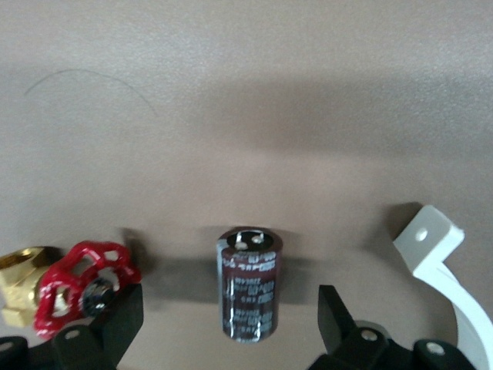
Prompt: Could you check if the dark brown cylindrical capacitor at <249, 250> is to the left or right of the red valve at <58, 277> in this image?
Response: right

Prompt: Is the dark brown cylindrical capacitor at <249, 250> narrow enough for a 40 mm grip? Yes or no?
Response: yes

